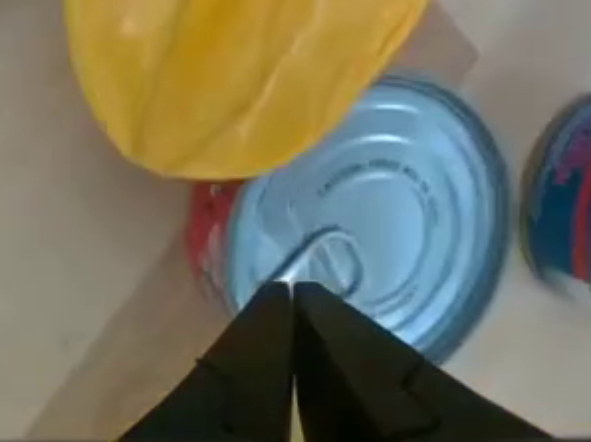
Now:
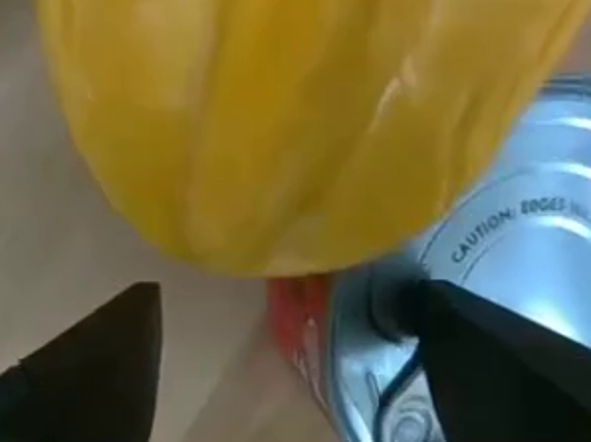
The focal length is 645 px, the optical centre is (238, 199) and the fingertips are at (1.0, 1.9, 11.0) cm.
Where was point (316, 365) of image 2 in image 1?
[217, 256]
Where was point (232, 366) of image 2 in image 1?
[152, 269]
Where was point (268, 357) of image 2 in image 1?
[180, 265]
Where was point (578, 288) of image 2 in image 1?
[402, 227]
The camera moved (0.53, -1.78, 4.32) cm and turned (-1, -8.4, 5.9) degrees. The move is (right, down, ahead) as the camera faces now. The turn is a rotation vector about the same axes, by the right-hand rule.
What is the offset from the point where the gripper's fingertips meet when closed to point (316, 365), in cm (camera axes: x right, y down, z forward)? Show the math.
In image 1: (217, 256)
Lens distortion: small
Without the rotation = (217, 256) rotated by (1, 8.4, -5.9) degrees = (317, 242)
Parallax in y = 242 − 365 = -123 px
Pixels from centre = 242 − 199 = 43 px
Depth = (focal length × move down − pixels from centre × move ahead) ÷ parallax = (645 × (-1.78) − 43 × 4.32) ÷ (-123) = (-1148.1 − 185.76) ÷ (-123) = -1333.86 ÷ (-123) = 10.8 cm
Right of the camera = (x − centre x) × depth ÷ focal length = (316 − 238) × 10.8 ÷ 645 = 1.3 cm
Down from the camera = (y − centre y) × depth ÷ focal length = (365 − 199) × 10.8 ÷ 645 = 2.8 cm
From the fingertips = (right, down, depth) − fingertips = (1.3, 2.8, 10.8) − (1.0, 1.9, 11.0) = (0.3, 0.9, -0.2) cm
If I closed now, would that point be between the fingertips? yes
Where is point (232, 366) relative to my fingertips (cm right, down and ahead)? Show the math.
In image 1: (152, 269)
Lens distortion: small
Without the rotation = (152, 269) rotated by (1, 8.4, -5.9) degrees = (254, 261)
Parallax in y = 261 − 366 = -105 px
Pixels from centre = 261 − 199 = 62 px
Depth = (focal length × move down − pixels from centre × move ahead) ÷ parallax = (645 × (-1.78) − 62 × 4.32) ÷ (-105) = (-1148.1 − 267.84) ÷ (-105) = -1415.94 ÷ (-105) = 13.5 cm
Right of the camera = (x − centre x) × depth ÷ focal length = (232 − 238) × 13.5 ÷ 645 = -0.1 cm
Down from the camera = (y − centre y) × depth ÷ focal length = (366 − 199) × 13.5 ÷ 645 = 3.5 cm
From the fingertips = (right, down, depth) − fingertips = (-0.1, 3.5, 13.5) − (1.0, 1.9, 11.0) = (-1.1, 1.6, 2.5) cm
If I closed now, would that point be between the fingertips? no
